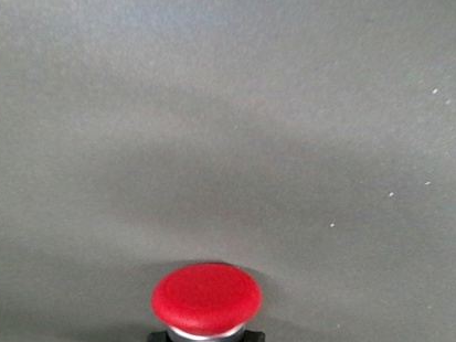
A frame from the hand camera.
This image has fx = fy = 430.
Q1. Would the red button make it through a 8 cm-wide passage? True or false?
A1. true

